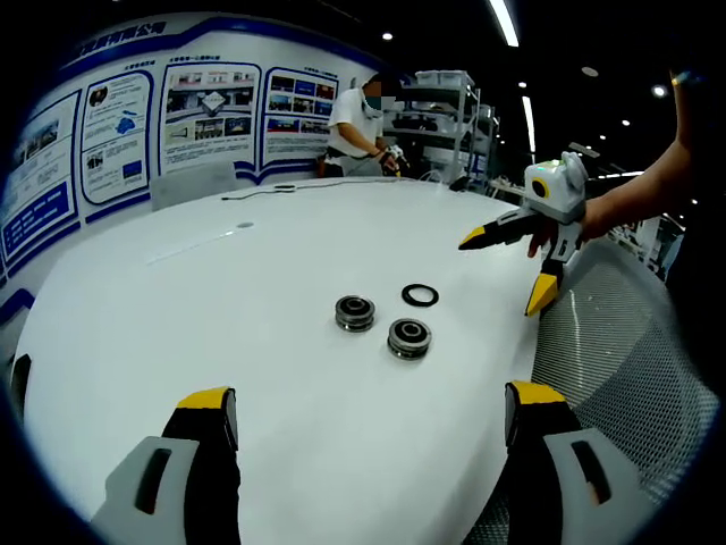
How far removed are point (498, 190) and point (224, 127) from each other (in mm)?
4531

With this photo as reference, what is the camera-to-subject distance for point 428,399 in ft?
0.58

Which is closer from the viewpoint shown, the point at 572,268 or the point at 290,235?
the point at 572,268

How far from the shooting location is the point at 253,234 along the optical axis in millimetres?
461

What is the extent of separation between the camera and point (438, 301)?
30.2 cm

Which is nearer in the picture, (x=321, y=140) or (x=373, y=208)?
(x=373, y=208)

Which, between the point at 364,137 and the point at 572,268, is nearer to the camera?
the point at 572,268

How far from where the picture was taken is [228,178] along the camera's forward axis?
92.8 cm

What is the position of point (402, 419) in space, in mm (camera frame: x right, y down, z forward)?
(26, 107, 159)

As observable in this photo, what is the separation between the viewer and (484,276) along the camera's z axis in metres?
0.38

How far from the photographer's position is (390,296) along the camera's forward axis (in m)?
0.30

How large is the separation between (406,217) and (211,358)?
590mm

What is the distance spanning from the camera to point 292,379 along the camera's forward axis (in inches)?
7.17

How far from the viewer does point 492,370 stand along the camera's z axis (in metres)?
0.20

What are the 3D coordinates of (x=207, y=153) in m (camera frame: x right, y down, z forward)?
(-1.392, -1.080, 1.535)

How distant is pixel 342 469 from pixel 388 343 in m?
0.13

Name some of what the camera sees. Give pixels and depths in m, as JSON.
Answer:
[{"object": "person", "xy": [361, 119], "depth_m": 1.376}]

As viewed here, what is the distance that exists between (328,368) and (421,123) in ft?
8.79
